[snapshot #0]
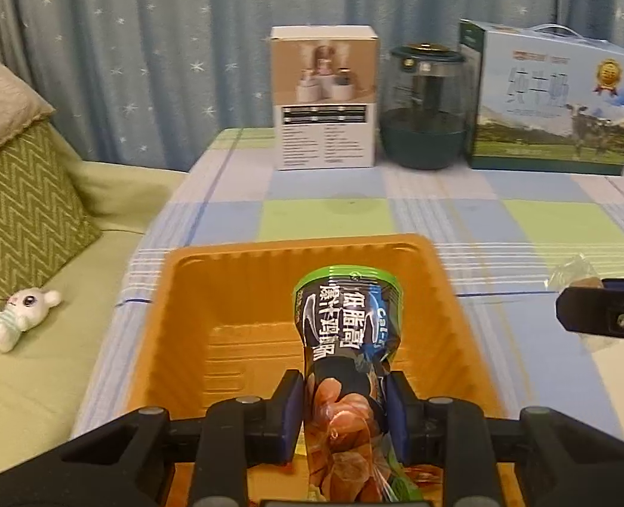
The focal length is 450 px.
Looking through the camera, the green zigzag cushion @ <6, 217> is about 34.1 inches away.
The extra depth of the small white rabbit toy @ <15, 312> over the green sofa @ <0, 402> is 4.6 inches.
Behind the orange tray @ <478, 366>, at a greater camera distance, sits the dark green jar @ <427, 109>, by 12.0 inches.
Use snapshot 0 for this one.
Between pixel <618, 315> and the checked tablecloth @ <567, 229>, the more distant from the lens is the checked tablecloth @ <567, 229>.
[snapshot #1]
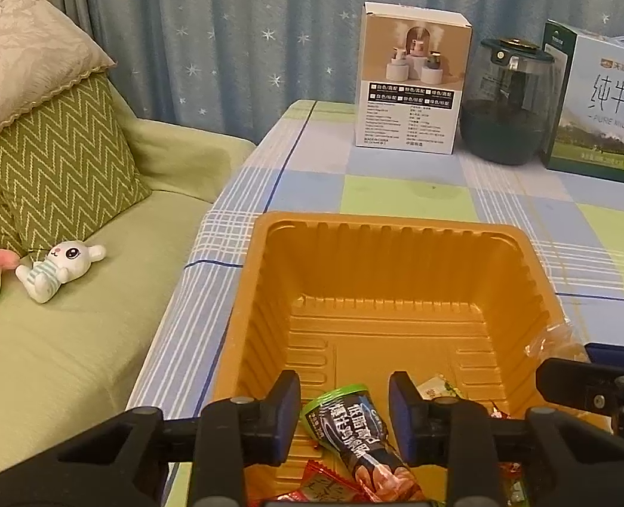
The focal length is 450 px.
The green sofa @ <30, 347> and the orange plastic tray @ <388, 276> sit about 28.4 inches from each other.
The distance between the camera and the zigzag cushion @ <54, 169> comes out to 35.1 inches.
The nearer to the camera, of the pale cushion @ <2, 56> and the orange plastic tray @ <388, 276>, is the orange plastic tray.
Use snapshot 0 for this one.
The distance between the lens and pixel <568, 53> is 19.5 inches.
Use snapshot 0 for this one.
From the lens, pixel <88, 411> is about 12.0 inches away.
